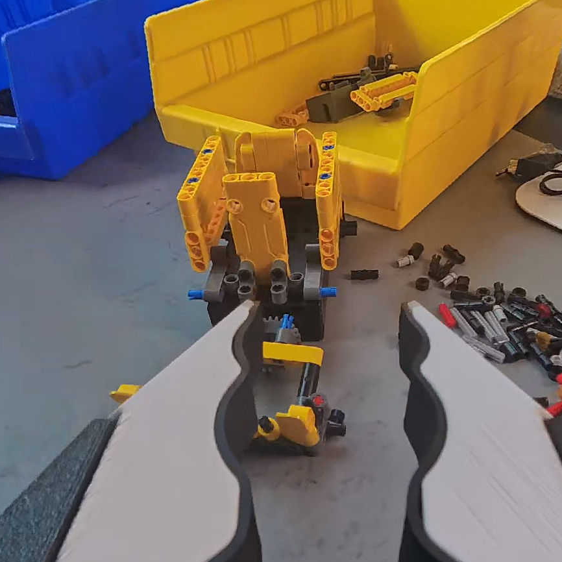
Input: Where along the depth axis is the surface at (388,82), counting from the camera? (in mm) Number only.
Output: 483
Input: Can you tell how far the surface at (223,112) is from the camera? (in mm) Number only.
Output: 453
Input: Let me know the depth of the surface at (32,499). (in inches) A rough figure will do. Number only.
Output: 3
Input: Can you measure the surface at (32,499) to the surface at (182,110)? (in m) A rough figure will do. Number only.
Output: 0.36
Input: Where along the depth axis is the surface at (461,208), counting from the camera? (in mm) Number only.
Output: 355
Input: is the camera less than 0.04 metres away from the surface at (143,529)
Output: No.
